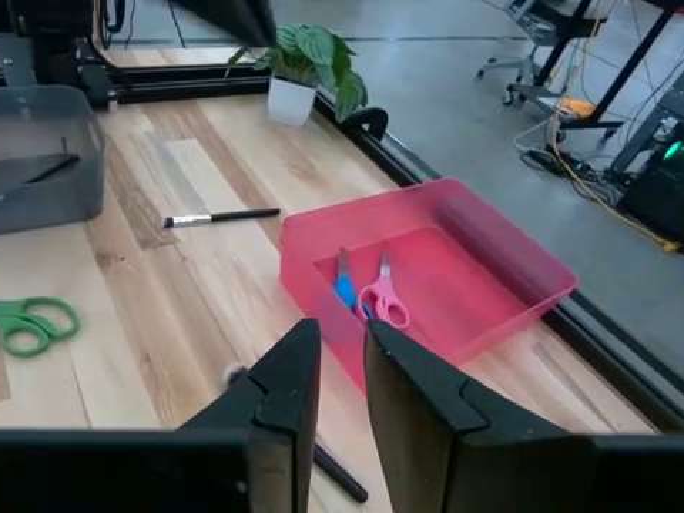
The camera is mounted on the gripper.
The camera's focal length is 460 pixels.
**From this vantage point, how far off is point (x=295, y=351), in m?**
0.085

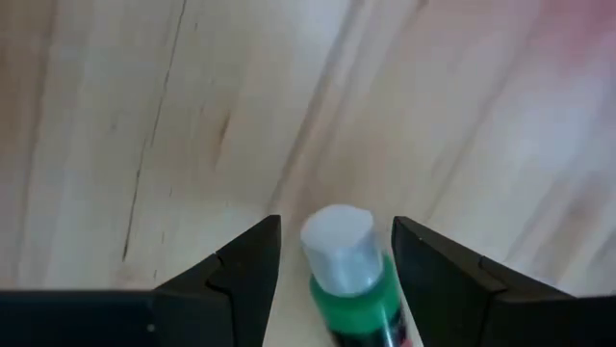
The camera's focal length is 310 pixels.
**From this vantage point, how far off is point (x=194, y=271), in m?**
0.066

